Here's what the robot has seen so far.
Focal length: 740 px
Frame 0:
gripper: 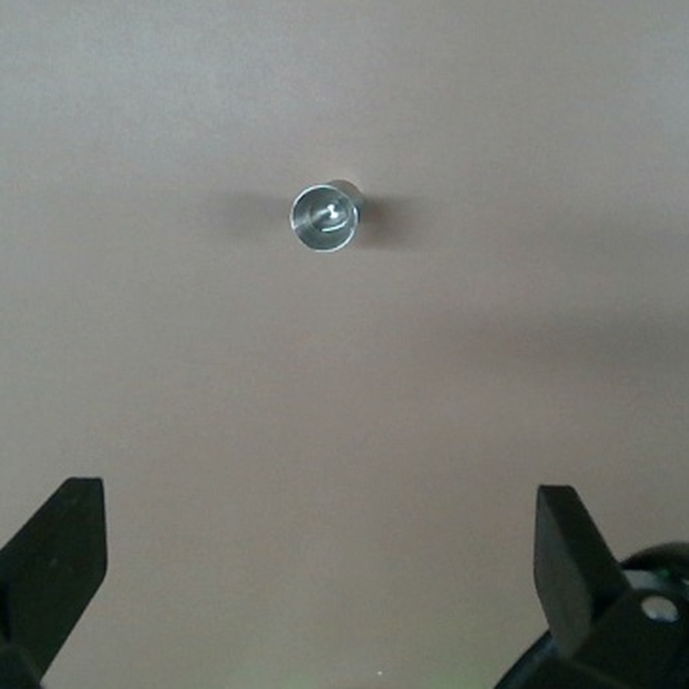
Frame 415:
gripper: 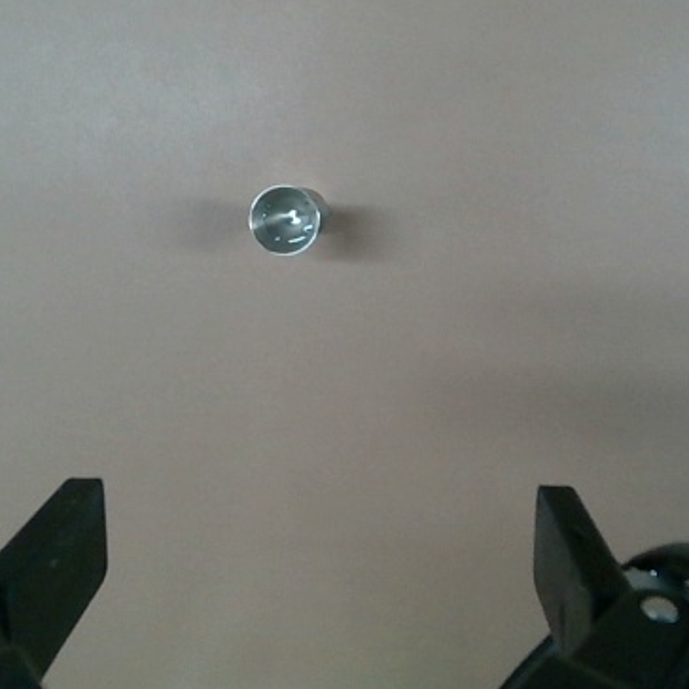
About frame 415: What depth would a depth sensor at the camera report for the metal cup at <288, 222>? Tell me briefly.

That's 56.1 centimetres.

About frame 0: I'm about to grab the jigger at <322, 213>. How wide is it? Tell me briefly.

I'd say 5.8 centimetres.

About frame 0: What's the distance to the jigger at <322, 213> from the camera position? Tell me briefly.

Roughly 62.6 centimetres.

